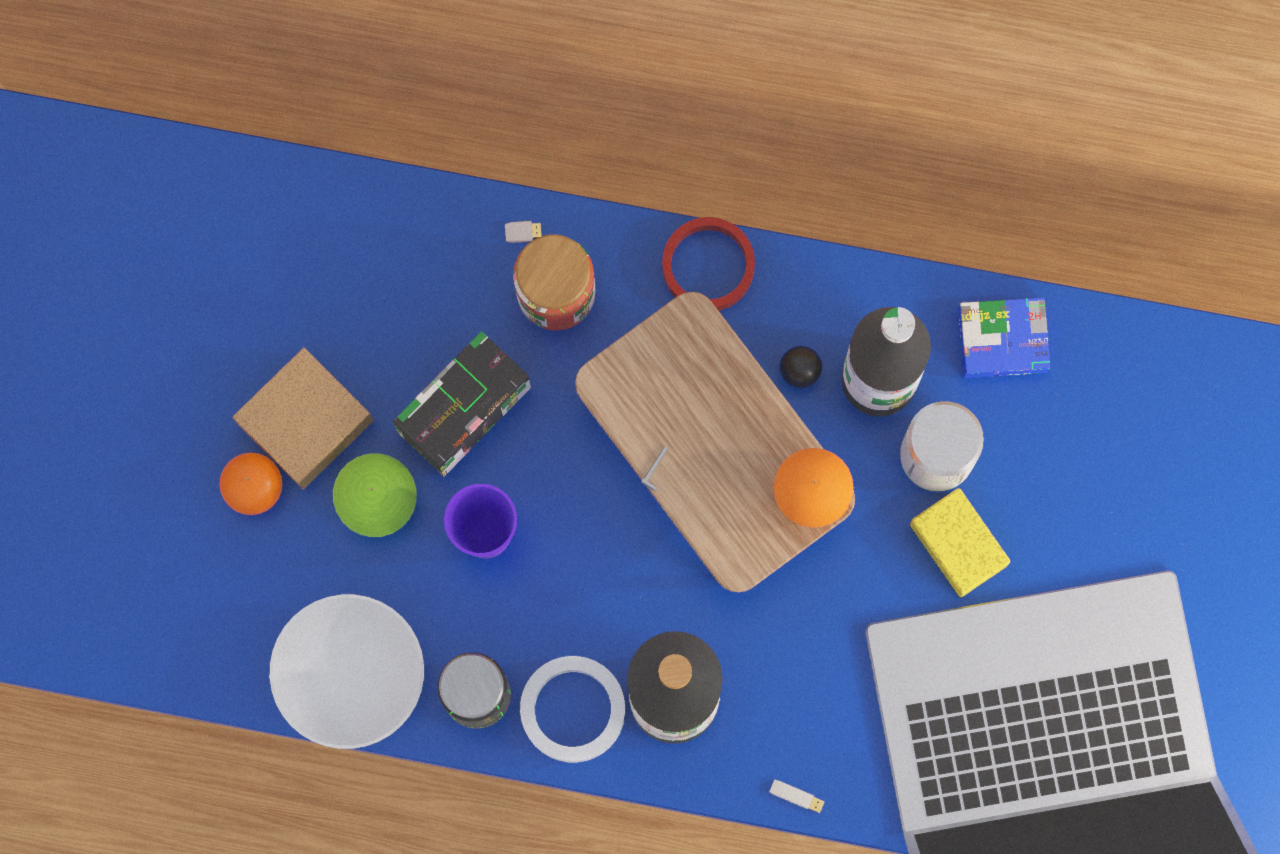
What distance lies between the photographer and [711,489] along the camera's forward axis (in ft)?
11.351

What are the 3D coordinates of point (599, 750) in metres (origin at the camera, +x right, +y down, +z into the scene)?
(-0.040, 0.317, 3.491)

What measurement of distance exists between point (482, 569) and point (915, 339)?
0.512m

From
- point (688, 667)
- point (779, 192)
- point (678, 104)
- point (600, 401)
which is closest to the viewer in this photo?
point (688, 667)

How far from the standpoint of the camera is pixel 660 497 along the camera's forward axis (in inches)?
136.18

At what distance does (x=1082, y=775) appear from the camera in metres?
3.495

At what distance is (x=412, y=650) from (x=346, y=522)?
5.58 inches

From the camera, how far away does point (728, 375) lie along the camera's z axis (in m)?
3.477

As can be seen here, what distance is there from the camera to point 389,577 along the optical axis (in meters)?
3.544

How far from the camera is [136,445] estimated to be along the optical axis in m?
3.567

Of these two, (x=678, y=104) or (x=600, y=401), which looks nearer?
(x=600, y=401)

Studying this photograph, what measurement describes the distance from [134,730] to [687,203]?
0.948 m

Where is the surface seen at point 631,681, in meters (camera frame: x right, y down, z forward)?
(-0.008, 0.235, 3.286)

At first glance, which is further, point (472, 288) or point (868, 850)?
point (868, 850)

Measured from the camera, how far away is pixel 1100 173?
3767mm

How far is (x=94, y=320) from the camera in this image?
3.587 meters

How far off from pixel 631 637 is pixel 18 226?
74.9 cm

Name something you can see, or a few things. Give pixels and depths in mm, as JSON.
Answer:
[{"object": "bowl", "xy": [346, 671], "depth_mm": 3525}, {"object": "jar", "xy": [554, 282], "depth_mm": 3474}]
